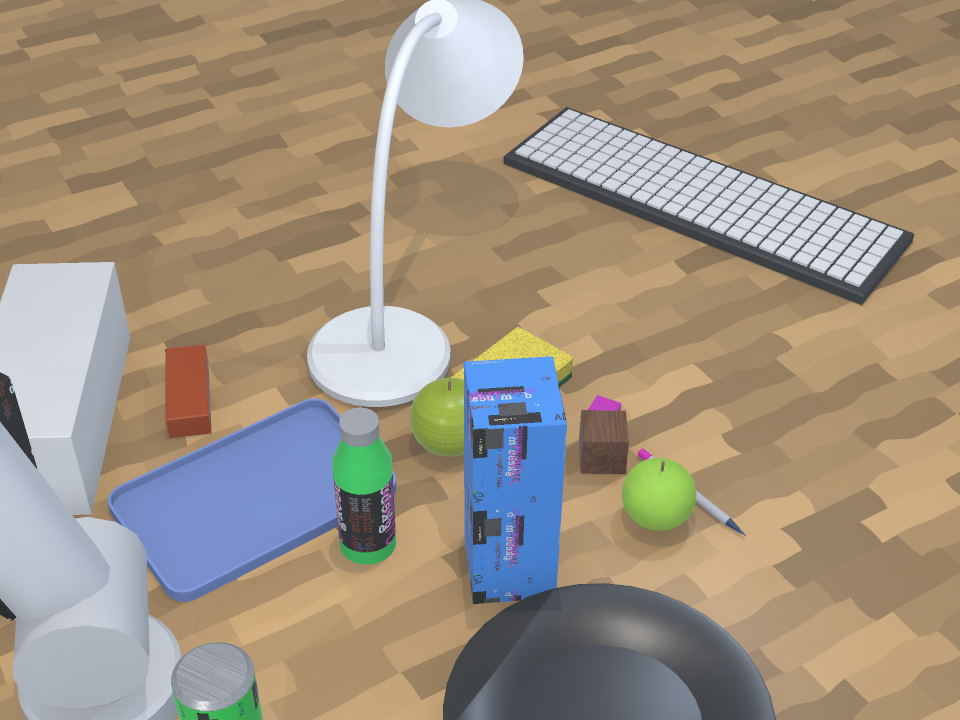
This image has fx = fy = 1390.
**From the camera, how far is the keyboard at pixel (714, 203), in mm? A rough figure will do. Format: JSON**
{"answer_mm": 1486}

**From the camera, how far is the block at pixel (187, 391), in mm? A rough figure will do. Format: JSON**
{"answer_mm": 1250}

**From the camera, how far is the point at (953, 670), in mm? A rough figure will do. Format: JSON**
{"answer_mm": 1055}

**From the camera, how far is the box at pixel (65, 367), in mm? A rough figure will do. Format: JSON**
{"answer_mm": 1170}

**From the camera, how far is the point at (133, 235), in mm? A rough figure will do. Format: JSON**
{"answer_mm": 1467}

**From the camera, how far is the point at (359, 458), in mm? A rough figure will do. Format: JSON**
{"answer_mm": 1059}

